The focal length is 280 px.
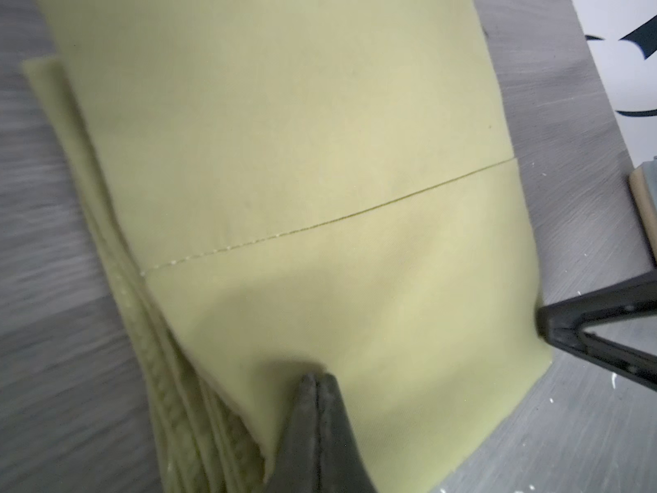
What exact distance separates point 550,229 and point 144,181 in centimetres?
26.6

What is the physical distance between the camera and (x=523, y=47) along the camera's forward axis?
0.867 feet

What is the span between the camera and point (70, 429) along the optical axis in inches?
2.78

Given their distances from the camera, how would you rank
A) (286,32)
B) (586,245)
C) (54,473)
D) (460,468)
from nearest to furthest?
(54,473), (286,32), (460,468), (586,245)

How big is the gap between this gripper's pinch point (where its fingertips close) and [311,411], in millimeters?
20

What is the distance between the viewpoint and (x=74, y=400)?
7.2 centimetres

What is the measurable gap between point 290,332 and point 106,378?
0.05 metres

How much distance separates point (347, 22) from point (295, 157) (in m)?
0.06

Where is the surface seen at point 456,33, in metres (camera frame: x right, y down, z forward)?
(0.073, -0.114, 0.158)

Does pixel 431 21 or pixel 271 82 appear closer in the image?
pixel 271 82

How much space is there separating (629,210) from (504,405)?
335 mm

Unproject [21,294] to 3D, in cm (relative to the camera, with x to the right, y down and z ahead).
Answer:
(-8.1, 1.2, 6.9)

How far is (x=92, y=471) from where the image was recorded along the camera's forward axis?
0.235ft

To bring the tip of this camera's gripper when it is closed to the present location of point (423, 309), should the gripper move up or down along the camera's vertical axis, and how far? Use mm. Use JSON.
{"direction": "up", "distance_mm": 23}

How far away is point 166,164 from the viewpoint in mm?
77

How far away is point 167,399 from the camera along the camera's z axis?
0.08m

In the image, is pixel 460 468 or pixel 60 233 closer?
pixel 60 233

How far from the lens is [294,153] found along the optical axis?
0.305ft

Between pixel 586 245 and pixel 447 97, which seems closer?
pixel 447 97

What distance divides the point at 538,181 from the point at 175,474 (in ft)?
0.91

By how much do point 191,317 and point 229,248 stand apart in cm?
2.2

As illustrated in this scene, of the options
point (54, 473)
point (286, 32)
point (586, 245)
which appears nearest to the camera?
point (54, 473)

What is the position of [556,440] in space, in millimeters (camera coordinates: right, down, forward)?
(142, 113, 184)

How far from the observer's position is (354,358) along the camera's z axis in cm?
10.6

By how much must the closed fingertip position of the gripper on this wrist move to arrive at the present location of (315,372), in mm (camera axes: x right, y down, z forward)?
(1, -6, 4)

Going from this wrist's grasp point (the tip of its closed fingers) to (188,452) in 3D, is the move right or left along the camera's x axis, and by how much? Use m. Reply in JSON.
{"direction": "left", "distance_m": 0.036}

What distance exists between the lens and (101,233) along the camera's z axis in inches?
3.02
